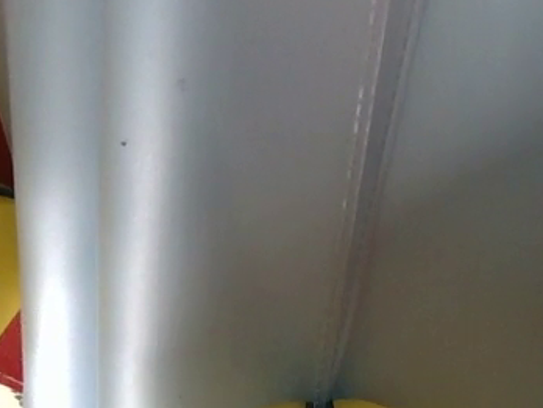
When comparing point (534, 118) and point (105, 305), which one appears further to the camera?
point (105, 305)

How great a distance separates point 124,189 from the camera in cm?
8.7

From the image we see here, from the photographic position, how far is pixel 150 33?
77mm

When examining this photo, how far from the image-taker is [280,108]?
0.08 metres

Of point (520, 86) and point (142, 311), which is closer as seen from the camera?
point (520, 86)

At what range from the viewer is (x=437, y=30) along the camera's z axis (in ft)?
0.23

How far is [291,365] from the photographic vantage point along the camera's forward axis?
9.1 centimetres

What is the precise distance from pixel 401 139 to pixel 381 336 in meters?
0.03

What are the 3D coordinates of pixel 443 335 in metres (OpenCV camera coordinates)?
(0.024, 0.018, 0.082)

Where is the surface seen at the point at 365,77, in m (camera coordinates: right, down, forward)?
(0.012, -0.016, 0.075)

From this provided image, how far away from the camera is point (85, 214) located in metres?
0.09

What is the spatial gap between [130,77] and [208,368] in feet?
0.15

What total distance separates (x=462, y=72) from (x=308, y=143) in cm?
2.1

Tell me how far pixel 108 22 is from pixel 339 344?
5.5 centimetres

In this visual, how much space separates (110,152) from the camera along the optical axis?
0.283 ft

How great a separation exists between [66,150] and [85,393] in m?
0.04

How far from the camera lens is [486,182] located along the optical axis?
0.243ft

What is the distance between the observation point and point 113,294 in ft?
0.31

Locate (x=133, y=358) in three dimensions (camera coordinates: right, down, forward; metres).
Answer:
(-0.021, 0.024, 0.096)

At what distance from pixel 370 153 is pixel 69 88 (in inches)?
1.69
